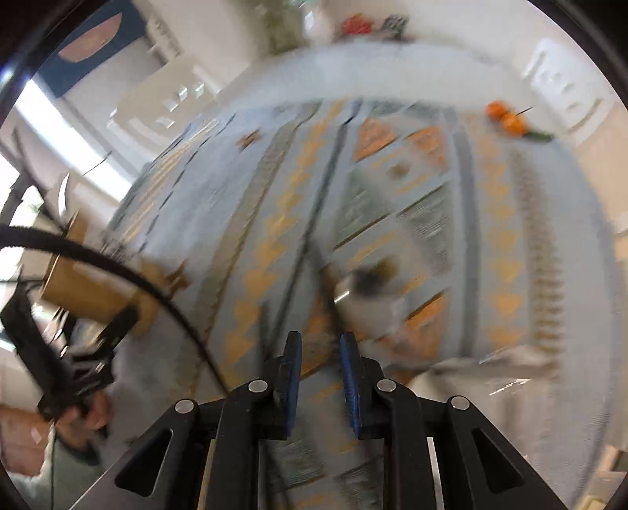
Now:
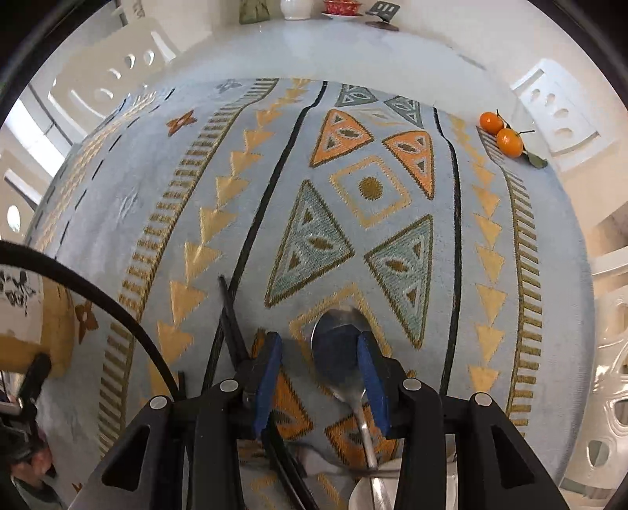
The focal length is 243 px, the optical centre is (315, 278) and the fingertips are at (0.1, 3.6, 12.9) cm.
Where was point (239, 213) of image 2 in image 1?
[308, 194]
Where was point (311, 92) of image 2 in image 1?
[350, 108]
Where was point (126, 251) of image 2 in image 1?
[219, 227]
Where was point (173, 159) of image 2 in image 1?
[250, 164]
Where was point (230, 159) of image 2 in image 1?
[296, 161]
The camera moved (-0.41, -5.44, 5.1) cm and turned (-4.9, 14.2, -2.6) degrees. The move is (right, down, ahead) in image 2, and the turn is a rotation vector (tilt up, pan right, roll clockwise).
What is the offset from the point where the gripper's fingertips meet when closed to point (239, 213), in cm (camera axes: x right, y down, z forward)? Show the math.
Match in image 1: (308, 194)
Lens distortion: small
With the camera's turn undone = (308, 194) rotated by (4.9, -14.2, 2.6) degrees = (249, 164)
Disparity in y = 164 - 213 = -49 px
Pixels from centre = 164 - 278 = -114 px
Depth = (focal length * move down - pixels from centre * move ahead) / disparity = (243 * (-5.44) - (-114) * 5.1) / (-49) = (-1321.92 - (-581.4)) / (-49) = -740.52 / (-49) = 15.1 cm
Right of the camera ~ -5.0 cm
Down from the camera ~ -4.3 cm
From the fingertips = (right, down, depth) - fingertips = (-5.0, -4.3, 15.1) - (0.1, 3.6, 12.9) = (-5.1, -7.9, 2.2) cm
Between the fingers? no
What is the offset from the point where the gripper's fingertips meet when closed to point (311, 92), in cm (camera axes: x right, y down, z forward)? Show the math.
Match in image 1: (350, 108)
Lens distortion: too large to triangulate
Estimated depth ~ 21.0 cm
Right of the camera ~ -0.4 cm
Down from the camera ~ -20.6 cm
From the fingertips = (right, down, depth) - fingertips = (-0.4, -20.6, 21.0) - (0.1, 3.6, 12.9) = (-0.5, -24.2, 8.1) cm
Between the fingers? no
